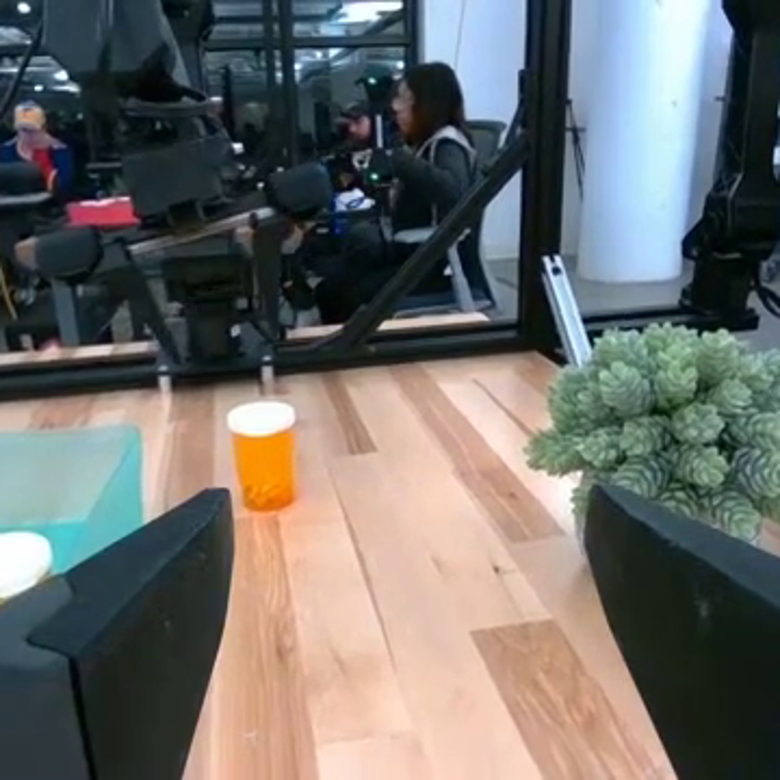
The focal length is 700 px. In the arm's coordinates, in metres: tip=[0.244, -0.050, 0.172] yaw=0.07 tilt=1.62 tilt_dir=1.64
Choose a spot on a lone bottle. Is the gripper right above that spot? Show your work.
Lone bottle: at (265, 453)
Spot straight below the gripper: below the picture
Offset right in the picture ≈ -0.075 m
Offset up in the picture ≈ 0.342 m
Picture right, in the arm's axes = (cos(yaw), sin(yaw)) = (cos(0.07), sin(0.07)) = (0.998, 0.070)
Picture up, in the arm's axes = (-sin(yaw), cos(yaw)) = (-0.070, 0.998)
Move = offset right · picture right + offset up · picture up = -0.075 · (0.998, 0.070) + 0.342 · (-0.070, 0.998) = (-0.099, 0.336) m
Target = tip + move = (0.244, -0.050) + (-0.099, 0.336) = (0.145, 0.286) m
Length of the move = √((-0.099)² + 0.336²) = 0.350 m
Lined up (within 0.02 m)? 0.350 ≥ 0.02, so no
